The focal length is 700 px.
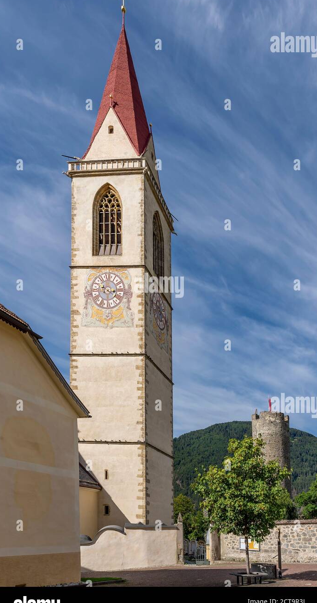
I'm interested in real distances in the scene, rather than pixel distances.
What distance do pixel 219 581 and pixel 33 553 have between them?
7.01 meters

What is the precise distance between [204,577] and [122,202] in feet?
69.6

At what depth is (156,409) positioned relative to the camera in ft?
121

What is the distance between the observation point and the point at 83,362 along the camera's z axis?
35.1 metres

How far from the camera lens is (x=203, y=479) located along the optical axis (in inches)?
890

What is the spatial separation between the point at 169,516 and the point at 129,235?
1551cm

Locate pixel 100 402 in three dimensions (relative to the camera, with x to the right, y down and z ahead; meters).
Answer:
(-2.87, 4.94, 34.43)

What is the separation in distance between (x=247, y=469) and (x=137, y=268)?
1637 centimetres

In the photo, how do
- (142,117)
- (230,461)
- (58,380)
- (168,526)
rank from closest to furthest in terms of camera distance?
(58,380)
(230,461)
(168,526)
(142,117)

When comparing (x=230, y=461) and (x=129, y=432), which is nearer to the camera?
(x=230, y=461)

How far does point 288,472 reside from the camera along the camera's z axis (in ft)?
77.6

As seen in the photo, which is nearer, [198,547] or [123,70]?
[123,70]

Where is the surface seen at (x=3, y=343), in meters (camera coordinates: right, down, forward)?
(-3.71, 1.01, 16.73)

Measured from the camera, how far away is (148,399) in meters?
35.2

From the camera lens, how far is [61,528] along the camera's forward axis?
60.8 ft

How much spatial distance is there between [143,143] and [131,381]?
46.9ft

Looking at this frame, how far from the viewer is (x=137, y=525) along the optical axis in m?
28.5

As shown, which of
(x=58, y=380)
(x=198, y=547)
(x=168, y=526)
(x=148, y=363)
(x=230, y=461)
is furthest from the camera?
(x=198, y=547)

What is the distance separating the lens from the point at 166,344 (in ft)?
134

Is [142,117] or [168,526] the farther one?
[142,117]

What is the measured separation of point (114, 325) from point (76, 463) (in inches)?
631

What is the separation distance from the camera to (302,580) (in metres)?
21.3

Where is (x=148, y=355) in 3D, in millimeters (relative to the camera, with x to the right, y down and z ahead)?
(-506, 2740, 35667)
